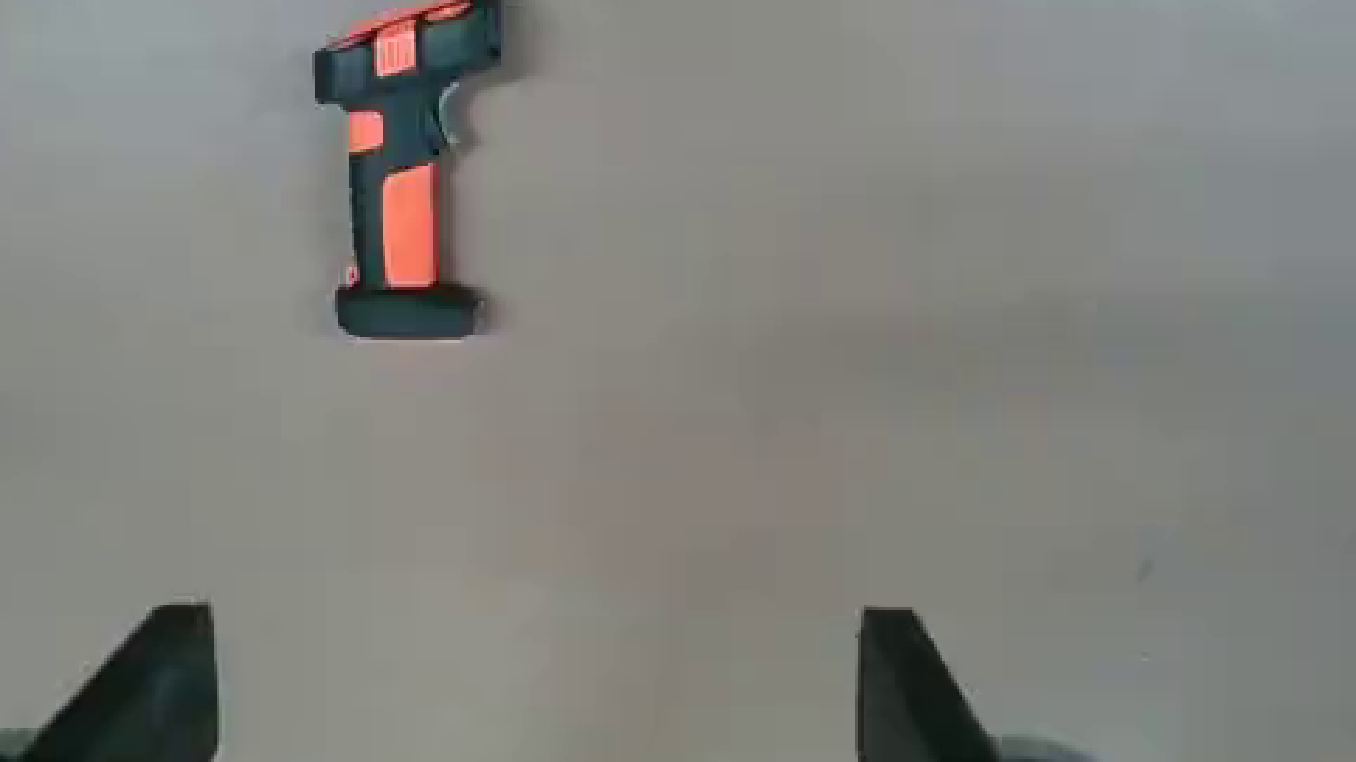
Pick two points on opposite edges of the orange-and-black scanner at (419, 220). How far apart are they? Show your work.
Physical size ≈ 17.4 cm
Edge pixels: (405, 13), (428, 338)
Size in pixels = √((428 − 405)² + (338 − 13)²) = 326 px
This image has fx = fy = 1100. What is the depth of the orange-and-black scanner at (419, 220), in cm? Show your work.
Depth = focal length × physical size ÷ size in pixels = 1100 × 17.4 ÷ 326 = 58.7 cm
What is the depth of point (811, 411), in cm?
64.9
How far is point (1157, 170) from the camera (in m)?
0.62
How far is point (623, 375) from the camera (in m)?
0.65
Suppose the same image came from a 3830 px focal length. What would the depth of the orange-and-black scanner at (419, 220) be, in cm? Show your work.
Depth = focal length × physical size ÷ size in pixels = 3830 × 17.4 ÷ 326 = 204.4 cm
